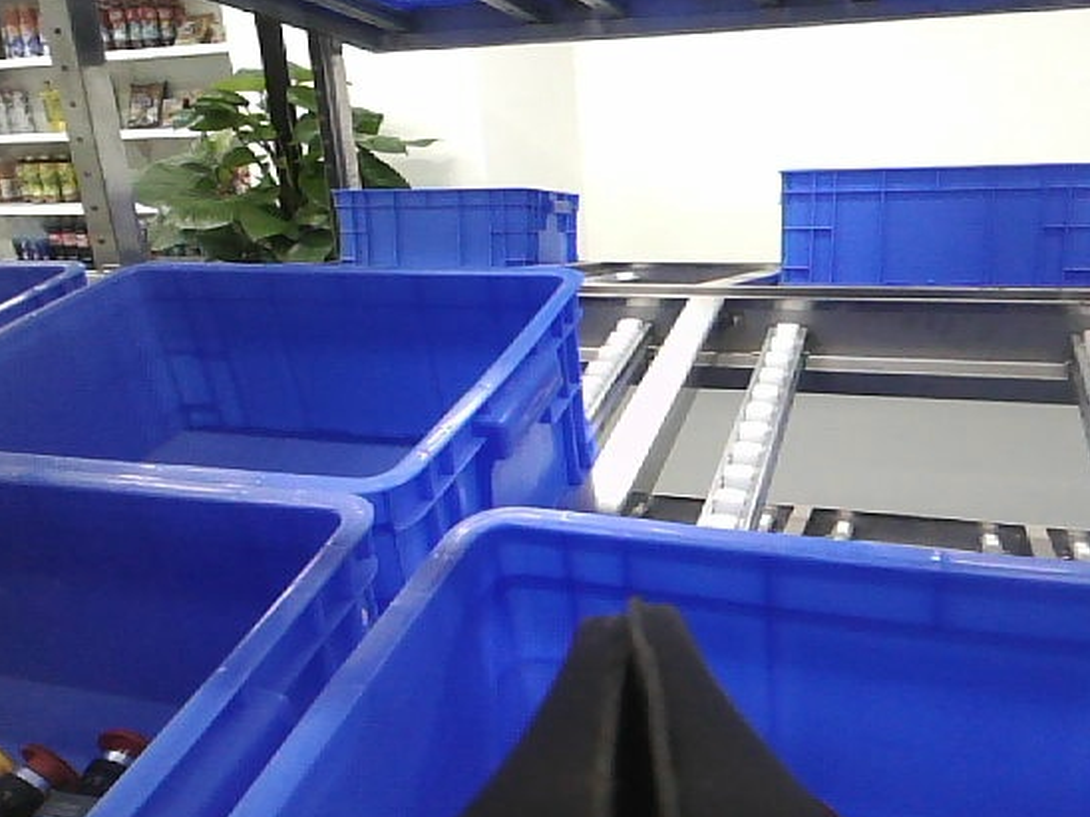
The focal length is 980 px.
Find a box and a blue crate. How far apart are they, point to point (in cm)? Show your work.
Box: pixel (388, 227), depth ≈ 189.5 cm
Blue crate: pixel (963, 223), depth ≈ 135.5 cm
Difference across the image ≈ 91.9 cm
Depth difference = 189.5 - 135.5 = 54.0 cm
Distance = √(difference across the image² + depth difference²) = √(91.9² + 54.0²) = 106.6 cm
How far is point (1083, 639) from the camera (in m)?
0.393
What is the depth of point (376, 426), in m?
0.863
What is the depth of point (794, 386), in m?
0.975
